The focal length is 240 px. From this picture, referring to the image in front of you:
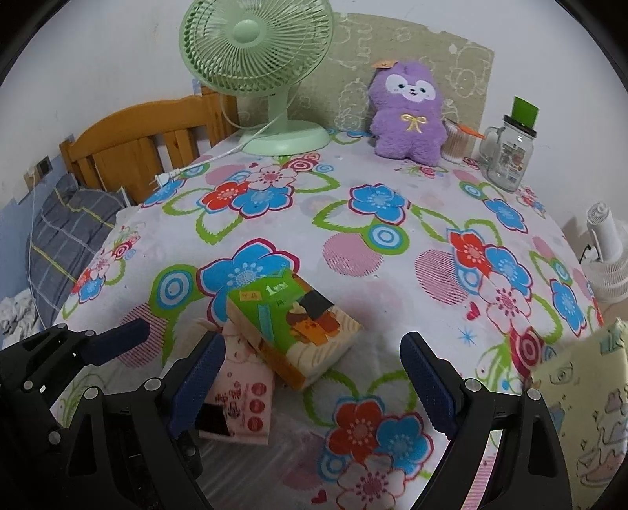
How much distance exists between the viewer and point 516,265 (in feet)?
0.69

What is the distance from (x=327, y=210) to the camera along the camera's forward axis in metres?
0.26

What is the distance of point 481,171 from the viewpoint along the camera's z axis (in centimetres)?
37.8

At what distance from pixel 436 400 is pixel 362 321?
101 mm

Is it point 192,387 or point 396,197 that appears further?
point 396,197

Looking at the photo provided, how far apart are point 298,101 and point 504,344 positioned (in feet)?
1.83

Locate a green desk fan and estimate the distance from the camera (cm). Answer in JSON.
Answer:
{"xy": [260, 70], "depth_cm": 23.6}

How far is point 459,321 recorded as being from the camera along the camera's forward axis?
0.549 feet

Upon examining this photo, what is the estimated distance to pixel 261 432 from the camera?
0.10 metres

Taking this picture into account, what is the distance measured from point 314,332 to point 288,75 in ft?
1.09

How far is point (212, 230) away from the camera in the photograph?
237 mm

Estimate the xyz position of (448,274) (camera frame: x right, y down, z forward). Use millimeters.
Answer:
(125, 5, 199)

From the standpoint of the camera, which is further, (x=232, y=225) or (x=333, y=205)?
(x=333, y=205)

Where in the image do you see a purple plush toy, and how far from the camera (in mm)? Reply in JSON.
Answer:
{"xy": [407, 117], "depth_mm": 318}

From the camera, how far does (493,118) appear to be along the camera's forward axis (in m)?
0.34

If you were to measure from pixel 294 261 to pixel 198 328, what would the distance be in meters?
0.10

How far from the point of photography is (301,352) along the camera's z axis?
0.12m

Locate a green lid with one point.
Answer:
(525,112)

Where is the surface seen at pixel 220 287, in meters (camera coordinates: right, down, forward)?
(-0.075, 0.015, 0.190)

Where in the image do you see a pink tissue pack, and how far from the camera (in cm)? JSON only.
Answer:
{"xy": [243, 396], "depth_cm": 11.9}

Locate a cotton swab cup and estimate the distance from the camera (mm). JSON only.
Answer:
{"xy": [455, 144], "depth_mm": 363}

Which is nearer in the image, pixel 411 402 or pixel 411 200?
pixel 411 402
